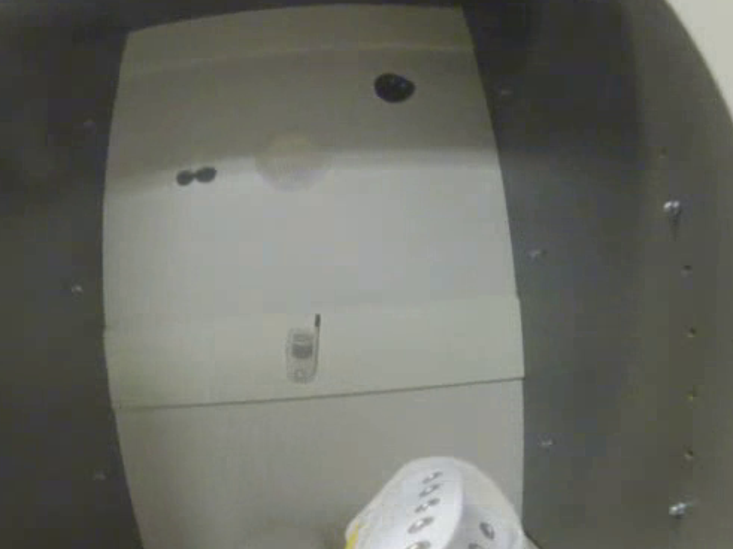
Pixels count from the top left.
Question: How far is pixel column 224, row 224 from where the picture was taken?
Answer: Roughly 38.4 centimetres.

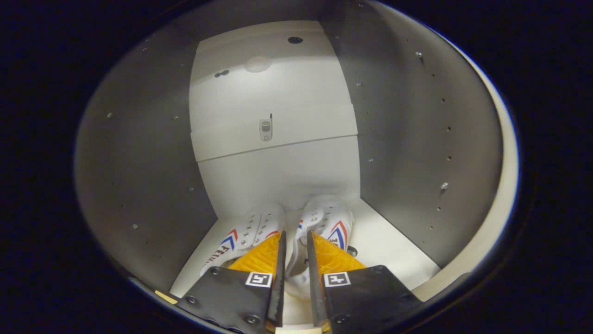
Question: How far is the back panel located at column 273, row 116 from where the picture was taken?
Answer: Roughly 25.8 centimetres.

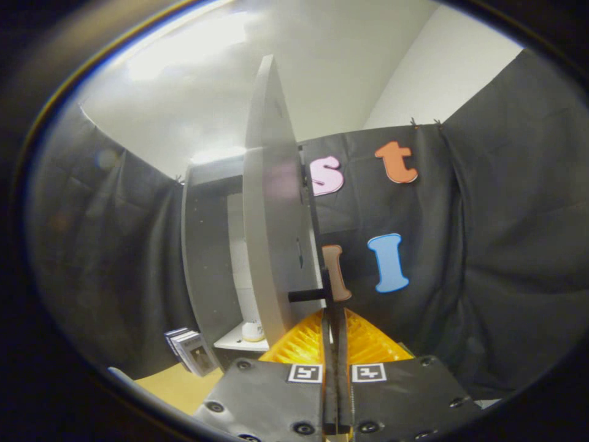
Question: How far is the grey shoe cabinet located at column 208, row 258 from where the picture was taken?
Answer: Roughly 60.7 centimetres.

